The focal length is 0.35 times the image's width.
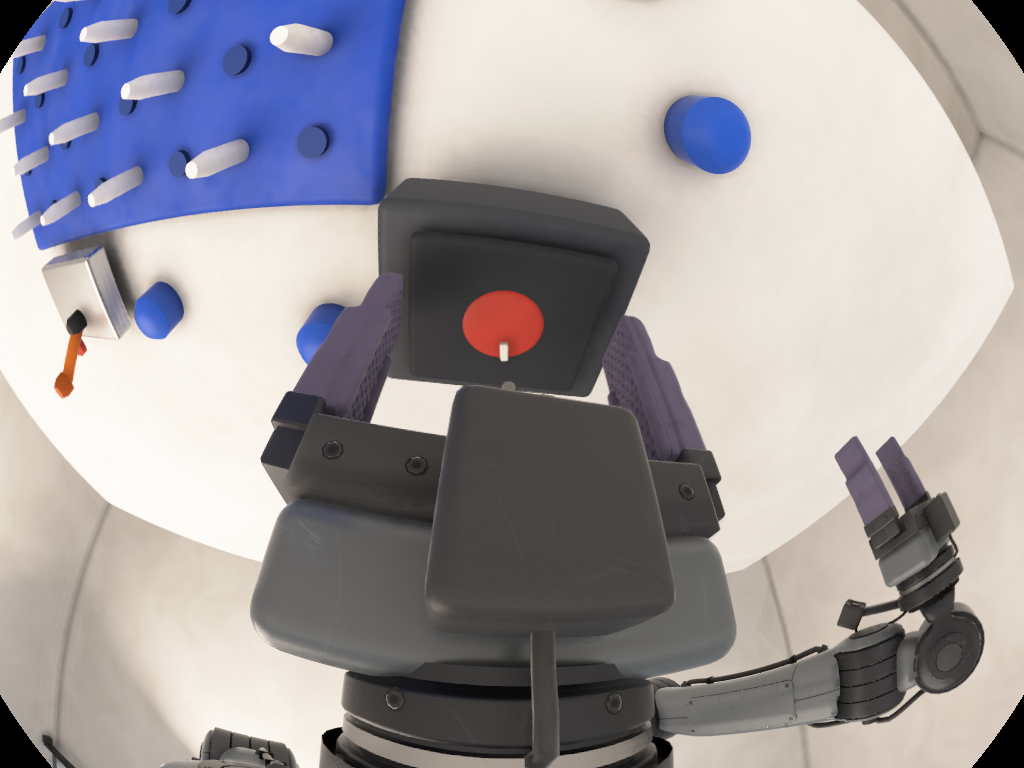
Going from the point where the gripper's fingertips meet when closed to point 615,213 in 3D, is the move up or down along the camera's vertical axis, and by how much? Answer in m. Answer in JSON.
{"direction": "up", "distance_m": 0.065}

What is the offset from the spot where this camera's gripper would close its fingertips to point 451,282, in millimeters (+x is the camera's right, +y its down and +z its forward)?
(-26, -17, 1)

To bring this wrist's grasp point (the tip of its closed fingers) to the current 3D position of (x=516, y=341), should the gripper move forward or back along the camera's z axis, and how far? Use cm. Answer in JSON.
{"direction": "forward", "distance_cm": 2.5}

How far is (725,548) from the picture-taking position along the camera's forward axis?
77.8 centimetres

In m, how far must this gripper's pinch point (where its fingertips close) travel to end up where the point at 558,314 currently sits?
0.028

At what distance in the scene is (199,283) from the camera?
0.229m

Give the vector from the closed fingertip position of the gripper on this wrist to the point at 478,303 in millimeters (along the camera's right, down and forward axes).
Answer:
(-15, -9, 9)

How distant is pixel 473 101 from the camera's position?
16.7cm

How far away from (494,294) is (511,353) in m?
0.036

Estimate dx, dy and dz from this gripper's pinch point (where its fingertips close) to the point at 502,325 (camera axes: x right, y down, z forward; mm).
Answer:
(-4, 0, 18)

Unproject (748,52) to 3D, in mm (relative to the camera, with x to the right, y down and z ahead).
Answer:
(154, -216, 126)

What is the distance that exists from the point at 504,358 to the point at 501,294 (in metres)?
0.035

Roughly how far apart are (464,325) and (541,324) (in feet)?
0.123

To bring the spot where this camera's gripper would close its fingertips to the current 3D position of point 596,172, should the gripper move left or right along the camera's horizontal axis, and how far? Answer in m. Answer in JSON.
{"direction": "right", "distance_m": 0.055}

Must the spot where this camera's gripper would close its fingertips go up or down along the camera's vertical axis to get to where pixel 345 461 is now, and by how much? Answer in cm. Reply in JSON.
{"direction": "down", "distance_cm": 4.4}

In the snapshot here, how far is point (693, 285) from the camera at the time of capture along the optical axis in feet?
0.847

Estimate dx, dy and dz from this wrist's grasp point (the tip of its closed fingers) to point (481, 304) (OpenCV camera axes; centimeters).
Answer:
(-1.3, -0.9, 1.0)

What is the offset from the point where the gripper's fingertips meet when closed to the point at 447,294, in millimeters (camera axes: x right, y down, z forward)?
(-29, -13, 6)

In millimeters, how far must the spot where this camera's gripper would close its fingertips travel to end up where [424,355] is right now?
56

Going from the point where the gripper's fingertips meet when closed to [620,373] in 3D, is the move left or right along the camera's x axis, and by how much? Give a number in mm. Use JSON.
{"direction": "right", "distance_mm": 46}
